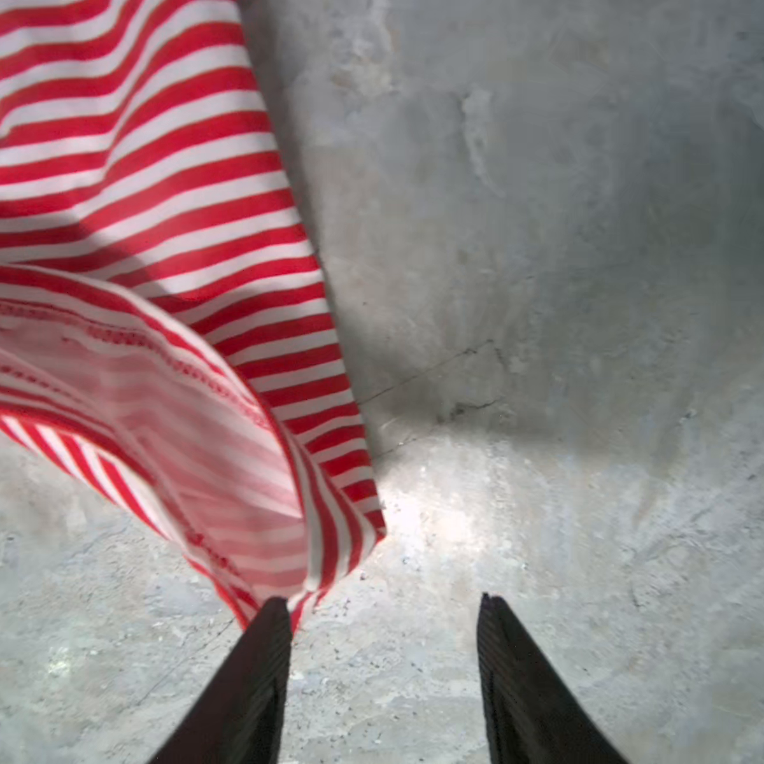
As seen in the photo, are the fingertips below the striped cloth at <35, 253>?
yes
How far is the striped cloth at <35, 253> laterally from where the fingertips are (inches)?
left: 4
